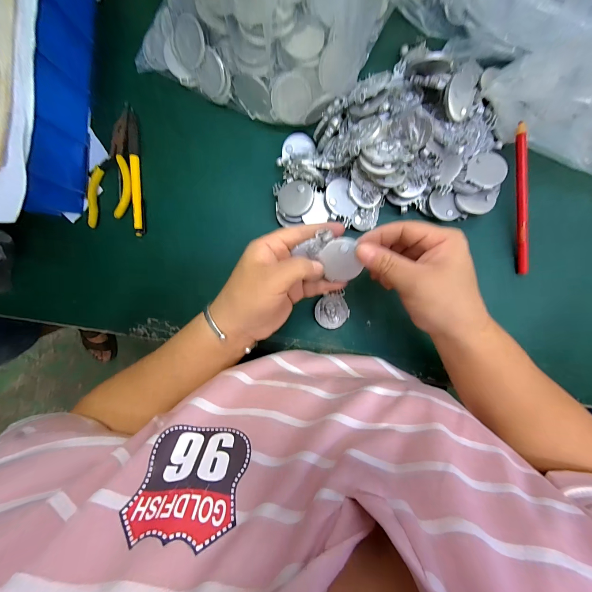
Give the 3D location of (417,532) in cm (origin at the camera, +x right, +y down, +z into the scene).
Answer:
(6.0, 11.7, 13.0)

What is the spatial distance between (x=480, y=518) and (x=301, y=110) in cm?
34.7

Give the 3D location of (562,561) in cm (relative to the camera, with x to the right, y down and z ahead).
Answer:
(12.1, 12.1, 12.0)

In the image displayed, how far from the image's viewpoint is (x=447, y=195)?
29.5 centimetres

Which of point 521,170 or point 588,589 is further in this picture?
point 521,170

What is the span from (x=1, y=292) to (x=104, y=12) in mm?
342

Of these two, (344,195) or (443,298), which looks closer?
(443,298)

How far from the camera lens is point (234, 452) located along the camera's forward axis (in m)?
0.160

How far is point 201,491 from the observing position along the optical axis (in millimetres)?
137

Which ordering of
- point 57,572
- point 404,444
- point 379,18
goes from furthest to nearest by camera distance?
point 379,18 > point 404,444 > point 57,572

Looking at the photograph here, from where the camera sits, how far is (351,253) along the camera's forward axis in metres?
0.228

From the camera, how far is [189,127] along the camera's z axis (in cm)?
31.0

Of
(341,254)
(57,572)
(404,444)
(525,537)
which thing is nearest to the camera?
(57,572)

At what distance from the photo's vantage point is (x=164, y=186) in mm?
317

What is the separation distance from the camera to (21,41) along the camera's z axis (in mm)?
212

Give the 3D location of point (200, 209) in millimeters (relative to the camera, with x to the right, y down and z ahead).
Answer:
(-117, -107, 325)

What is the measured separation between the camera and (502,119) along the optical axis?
28.1 cm

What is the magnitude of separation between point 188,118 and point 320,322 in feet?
0.934

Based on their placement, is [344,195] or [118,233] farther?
[118,233]

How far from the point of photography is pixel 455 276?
0.200 m

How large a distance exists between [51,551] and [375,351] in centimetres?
29.0

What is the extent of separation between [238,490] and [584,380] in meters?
0.419

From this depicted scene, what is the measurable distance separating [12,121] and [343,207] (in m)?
0.299
